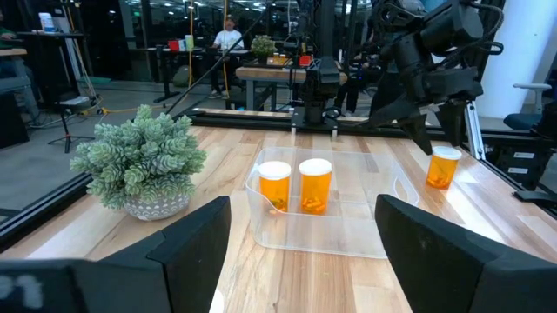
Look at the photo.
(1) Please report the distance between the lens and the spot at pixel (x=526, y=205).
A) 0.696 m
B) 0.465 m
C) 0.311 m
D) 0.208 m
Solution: B
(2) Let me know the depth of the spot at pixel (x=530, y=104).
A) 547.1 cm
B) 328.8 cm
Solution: B
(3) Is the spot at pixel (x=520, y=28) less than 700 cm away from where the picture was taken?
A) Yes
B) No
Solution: A
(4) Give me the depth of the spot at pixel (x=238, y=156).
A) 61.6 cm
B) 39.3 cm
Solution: A
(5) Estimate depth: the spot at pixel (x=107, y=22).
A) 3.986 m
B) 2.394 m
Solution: A
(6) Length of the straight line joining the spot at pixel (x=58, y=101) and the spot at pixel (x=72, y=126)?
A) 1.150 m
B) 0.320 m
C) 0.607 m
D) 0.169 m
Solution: B
